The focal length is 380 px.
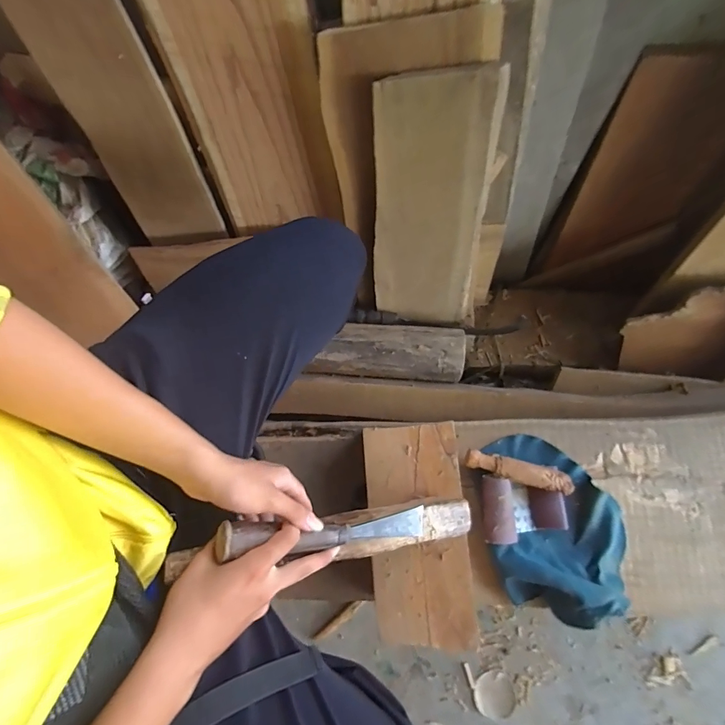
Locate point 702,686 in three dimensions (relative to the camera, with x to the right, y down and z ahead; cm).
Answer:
(79.3, 75.5, 89.7)

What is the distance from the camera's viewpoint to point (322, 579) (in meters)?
0.676

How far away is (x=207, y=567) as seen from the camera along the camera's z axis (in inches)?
13.89

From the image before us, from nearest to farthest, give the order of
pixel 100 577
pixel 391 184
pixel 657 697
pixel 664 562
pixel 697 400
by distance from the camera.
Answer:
pixel 100 577 → pixel 391 184 → pixel 664 562 → pixel 697 400 → pixel 657 697

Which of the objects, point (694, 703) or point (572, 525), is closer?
point (572, 525)

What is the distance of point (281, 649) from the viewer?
0.400 m

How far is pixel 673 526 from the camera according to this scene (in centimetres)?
67.3

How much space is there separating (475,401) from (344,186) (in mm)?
492

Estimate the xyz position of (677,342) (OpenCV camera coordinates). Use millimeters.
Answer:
(670, -42, 818)

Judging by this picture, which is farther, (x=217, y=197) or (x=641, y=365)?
(x=641, y=365)

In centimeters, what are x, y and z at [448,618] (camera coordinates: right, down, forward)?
(12.3, 36.8, 55.3)

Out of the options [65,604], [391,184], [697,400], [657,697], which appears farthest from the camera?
[657,697]

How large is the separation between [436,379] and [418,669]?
698mm

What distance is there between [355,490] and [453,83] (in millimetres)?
628

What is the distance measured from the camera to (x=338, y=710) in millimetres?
386

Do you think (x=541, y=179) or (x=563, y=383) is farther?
(x=563, y=383)

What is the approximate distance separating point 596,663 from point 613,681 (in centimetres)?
4.6

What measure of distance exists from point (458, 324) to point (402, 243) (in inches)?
9.82

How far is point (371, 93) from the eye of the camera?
1.642ft

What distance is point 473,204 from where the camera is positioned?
0.618m

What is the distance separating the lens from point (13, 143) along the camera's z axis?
2.297 ft

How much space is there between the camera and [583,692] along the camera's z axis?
88.9 cm

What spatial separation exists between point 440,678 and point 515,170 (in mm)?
1116
